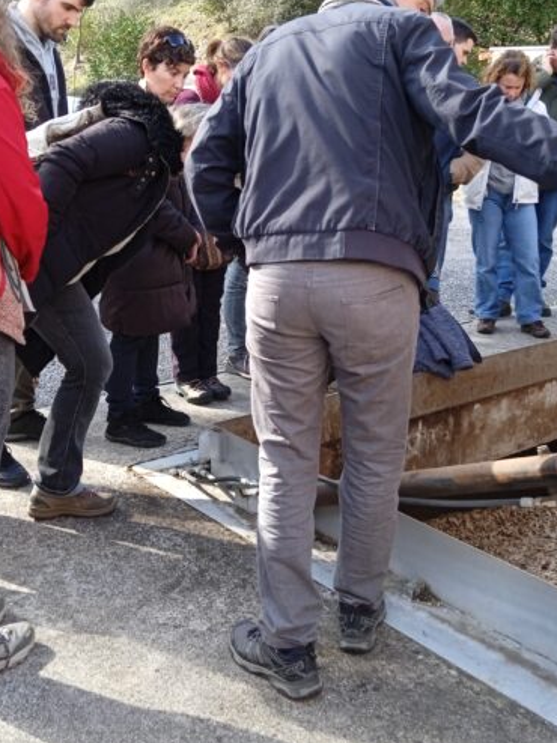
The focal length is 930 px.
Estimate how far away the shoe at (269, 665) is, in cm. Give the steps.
Opposite edges: (228, 644), (321, 680)
Physical size across the line of sight ≈ 24.3 cm
Size in the image = √((321 - 228)² + (680 - 644)²) = 100 px
Depth = focal length · physical size / size in the image = 930 · 24.3 / 100 = 226.0 cm
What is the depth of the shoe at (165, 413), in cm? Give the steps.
Opposite edges: (140, 414), (190, 419)
Physical size across the line of sight ≈ 22.0 cm
Size in the image = √((190 - 140)² + (419 - 414)²) = 50 px
Depth = focal length · physical size / size in the image = 930 · 22.0 / 50 = 409.2 cm
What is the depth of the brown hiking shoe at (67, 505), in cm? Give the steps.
Opposite edges: (28, 504), (117, 502)
Physical size across the line of sight ≈ 28.6 cm
Size in the image = √((117 - 28)² + (504 - 502)²) = 89 px
Depth = focal length · physical size / size in the image = 930 · 28.6 / 89 = 298.9 cm
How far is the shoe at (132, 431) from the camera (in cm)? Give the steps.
Opposite edges: (105, 427), (166, 439)
Physical size across the line of sight ≈ 24.3 cm
Size in the image = √((166 - 105)² + (439 - 427)²) = 62 px
Depth = focal length · physical size / size in the image = 930 · 24.3 / 62 = 364.5 cm
